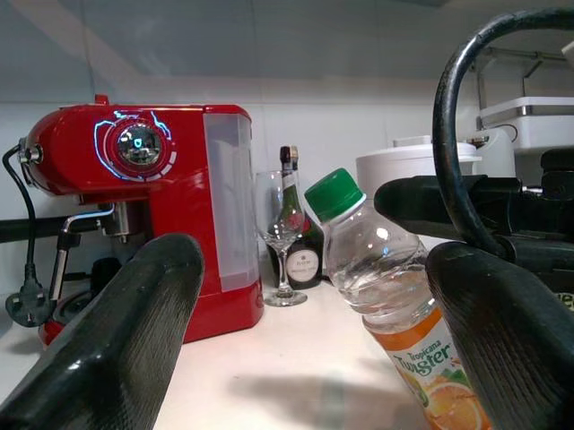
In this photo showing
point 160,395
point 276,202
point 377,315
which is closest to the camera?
point 160,395

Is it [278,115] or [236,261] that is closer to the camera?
[236,261]

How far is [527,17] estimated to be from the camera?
94mm

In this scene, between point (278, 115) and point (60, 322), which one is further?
point (278, 115)

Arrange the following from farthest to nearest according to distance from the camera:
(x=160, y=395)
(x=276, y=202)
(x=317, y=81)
(x=317, y=81)
(x=276, y=202)
(x=160, y=395)

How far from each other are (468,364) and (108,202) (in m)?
0.42

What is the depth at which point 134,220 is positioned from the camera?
1.515 ft

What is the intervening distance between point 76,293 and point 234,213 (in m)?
0.24

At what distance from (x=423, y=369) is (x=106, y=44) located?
0.65 m

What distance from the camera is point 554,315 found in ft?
0.20

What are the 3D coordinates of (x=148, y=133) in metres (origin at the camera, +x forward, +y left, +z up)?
(0.402, 0.152, 0.091)

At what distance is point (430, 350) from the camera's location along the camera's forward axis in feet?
0.66

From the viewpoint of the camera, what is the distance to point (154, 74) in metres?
0.62

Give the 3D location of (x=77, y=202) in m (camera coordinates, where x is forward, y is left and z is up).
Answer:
(0.435, 0.249, 0.017)

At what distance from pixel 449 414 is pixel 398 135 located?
69.9cm

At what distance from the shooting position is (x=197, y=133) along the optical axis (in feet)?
1.41

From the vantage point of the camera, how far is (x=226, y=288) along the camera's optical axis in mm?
452

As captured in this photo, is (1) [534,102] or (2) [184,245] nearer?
(2) [184,245]

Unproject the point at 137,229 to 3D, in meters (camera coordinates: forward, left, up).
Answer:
(0.471, 0.192, -0.017)

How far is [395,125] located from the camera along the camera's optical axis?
819 millimetres

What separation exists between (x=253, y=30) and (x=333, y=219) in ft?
1.98

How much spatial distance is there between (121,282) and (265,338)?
38.2cm

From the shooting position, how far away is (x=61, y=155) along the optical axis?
377 millimetres
